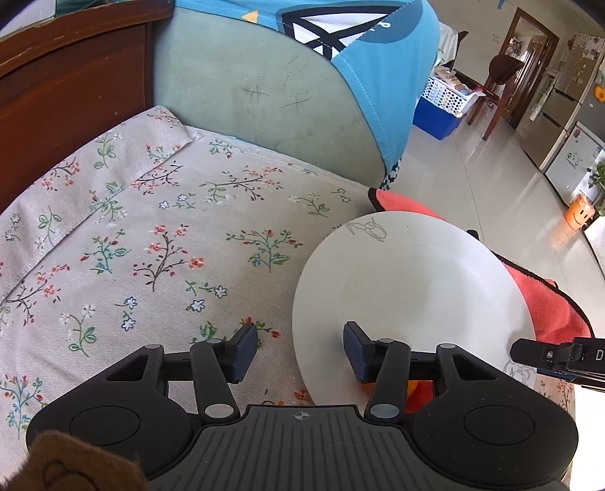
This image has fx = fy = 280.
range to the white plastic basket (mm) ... 1248
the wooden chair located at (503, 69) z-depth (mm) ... 1426
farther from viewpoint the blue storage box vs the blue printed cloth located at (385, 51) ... blue storage box
